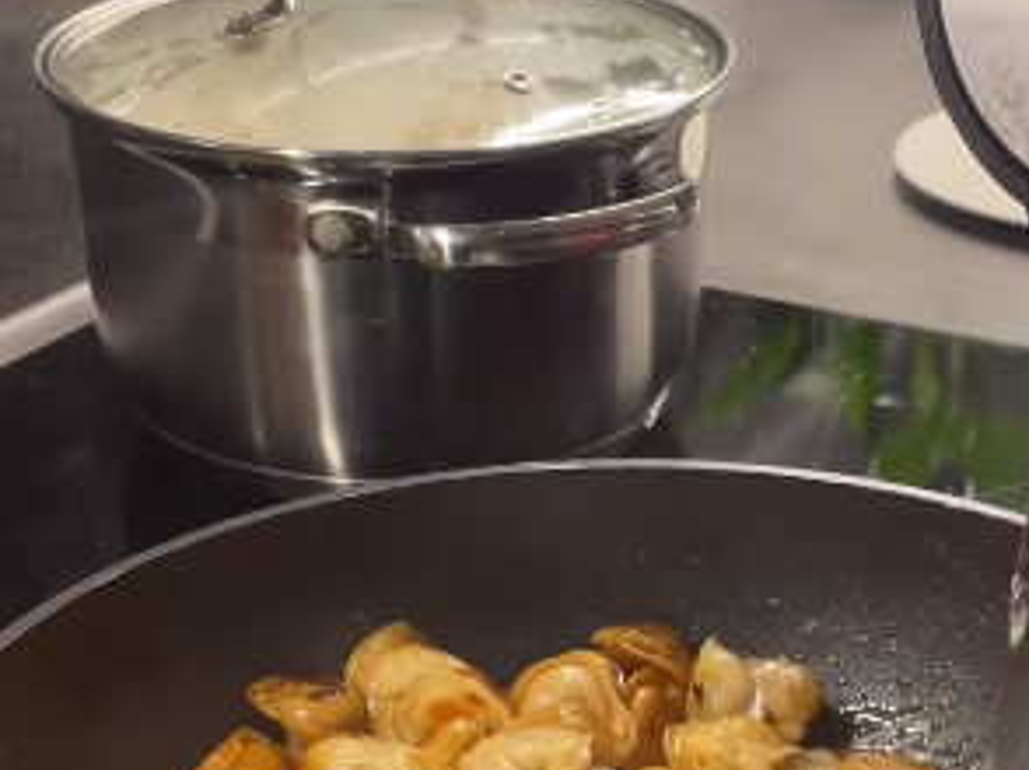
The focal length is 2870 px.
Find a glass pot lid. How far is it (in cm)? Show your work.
Pixel: (383, 50)
Edge pixels: (40, 50), (726, 50)
Size in the image = 726 - 40 = 686 px
True size ≈ 20.1 cm
Depth = focal length × true size / size in the image = 2870 × 20.1 / 686 = 84.1 cm
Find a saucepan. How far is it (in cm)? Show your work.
Pixel: (393, 197)
Edge pixels: (78, 183), (694, 218)
Size in the image = √((694 - 78)² + (218 - 183)²) = 617 px
True size ≈ 17.4 cm
Depth = focal length × true size / size in the image = 2870 × 17.4 / 617 = 80.9 cm
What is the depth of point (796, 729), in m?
0.774
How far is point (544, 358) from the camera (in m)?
0.809
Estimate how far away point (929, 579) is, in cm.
78.3
